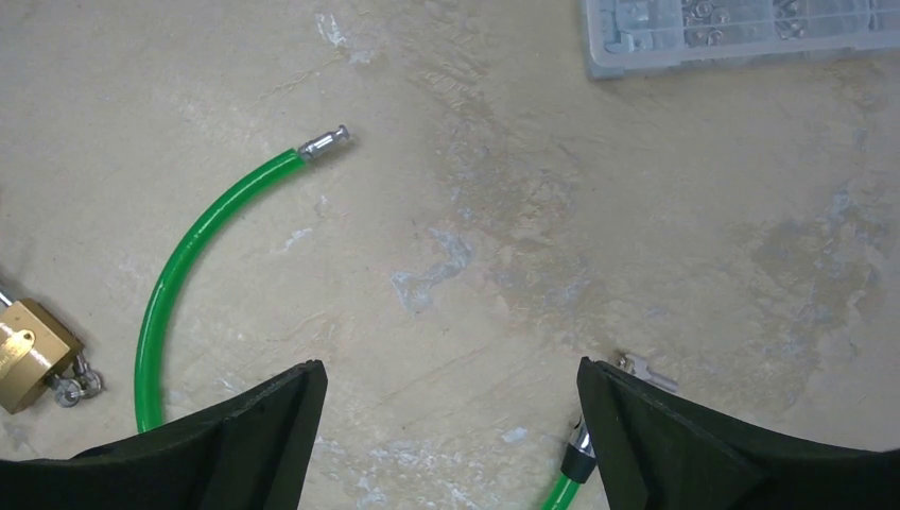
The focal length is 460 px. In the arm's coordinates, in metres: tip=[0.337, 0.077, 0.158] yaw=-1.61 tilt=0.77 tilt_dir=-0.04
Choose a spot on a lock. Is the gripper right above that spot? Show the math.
Lock: pixel (41, 347)
Spot straight below the gripper: (449, 326)
Error right in the image ≈ -0.249 m
Error up in the image ≈ -0.012 m
Image right, in the arm's axes = (cos(yaw), sin(yaw)) = (cos(-1.61), sin(-1.61)) = (-0.039, -0.999)
Image up, in the arm's axes = (-sin(yaw), cos(yaw)) = (0.999, -0.039)
Move = error right × image right + error up × image up = -0.249 × (-0.039, -0.999) + (-0.012) × (0.999, -0.039) = (-0.002, 0.249) m
New position = tip + move = (0.337, 0.077) + (-0.002, 0.249) = (0.335, 0.326) m
Distance to move = √((-0.002)² + 0.249²) = 0.249 m
Lined up (within 0.02 m)? 0.249 ≥ 0.02, so no
